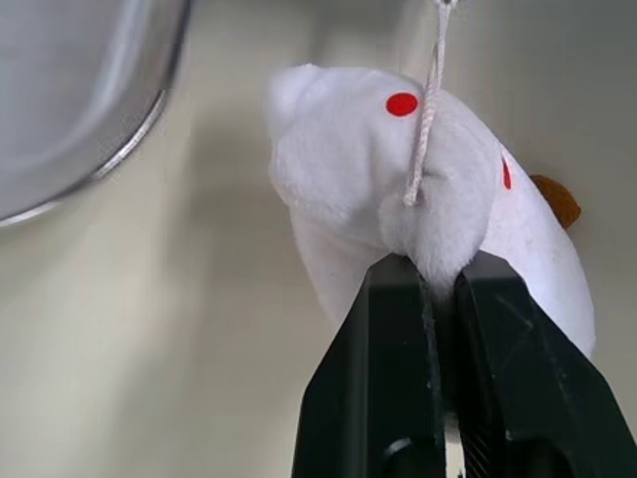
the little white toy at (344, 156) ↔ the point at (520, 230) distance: 3 cm
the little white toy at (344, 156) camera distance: 10 cm
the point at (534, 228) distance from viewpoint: 10 cm
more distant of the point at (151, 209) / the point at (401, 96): the point at (151, 209)
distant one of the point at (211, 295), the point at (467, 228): the point at (211, 295)
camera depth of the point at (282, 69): 17 cm
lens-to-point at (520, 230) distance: 10 cm
